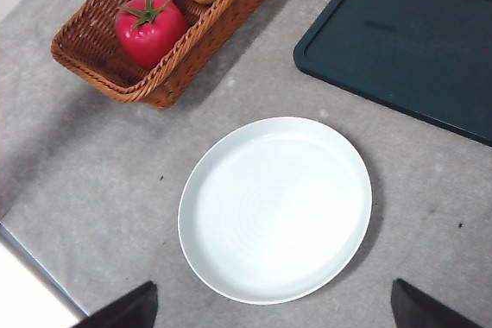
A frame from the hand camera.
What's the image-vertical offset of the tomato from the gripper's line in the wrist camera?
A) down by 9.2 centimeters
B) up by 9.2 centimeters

B

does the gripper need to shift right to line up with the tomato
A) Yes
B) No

B

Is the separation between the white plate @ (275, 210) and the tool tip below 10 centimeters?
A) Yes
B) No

B

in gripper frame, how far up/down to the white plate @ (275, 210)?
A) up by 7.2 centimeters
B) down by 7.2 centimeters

B

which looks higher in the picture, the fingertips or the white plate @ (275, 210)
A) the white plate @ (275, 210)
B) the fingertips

A

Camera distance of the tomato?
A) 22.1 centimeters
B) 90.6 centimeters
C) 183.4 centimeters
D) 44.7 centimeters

D

